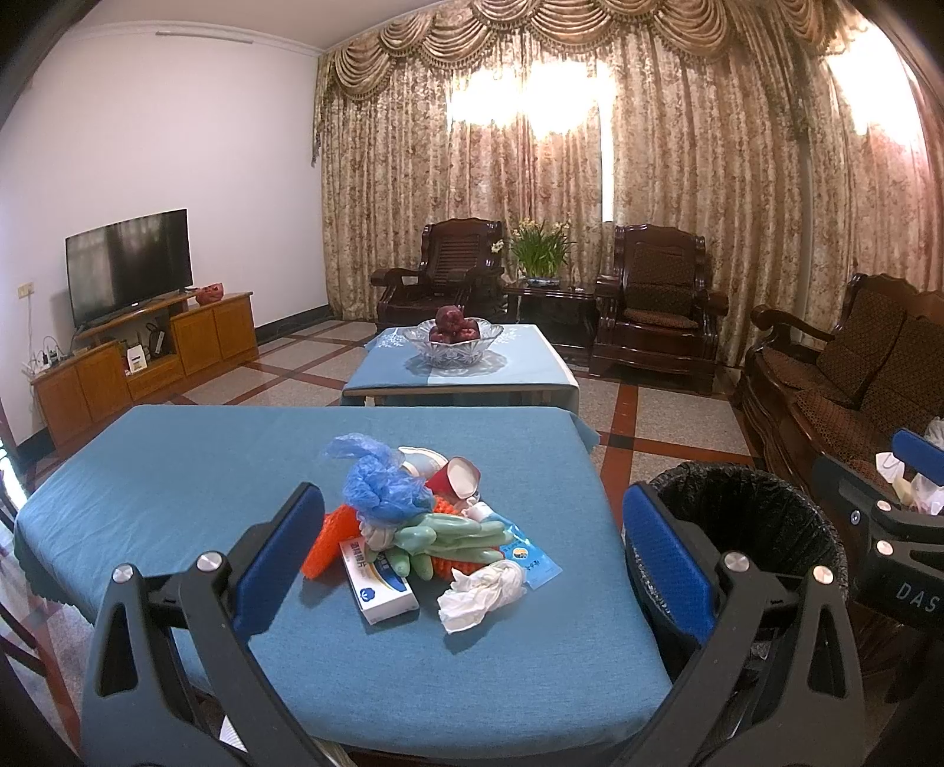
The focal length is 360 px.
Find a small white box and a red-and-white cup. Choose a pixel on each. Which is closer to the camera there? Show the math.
Small white box: pixel (382, 595), depth: about 30.9 cm
Red-and-white cup: pixel (457, 480), depth: about 43.9 cm
Depths: 30.9 < 43.9
Closer to the camera: small white box
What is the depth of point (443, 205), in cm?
302.3
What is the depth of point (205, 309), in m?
2.252
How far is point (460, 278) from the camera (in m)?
2.346
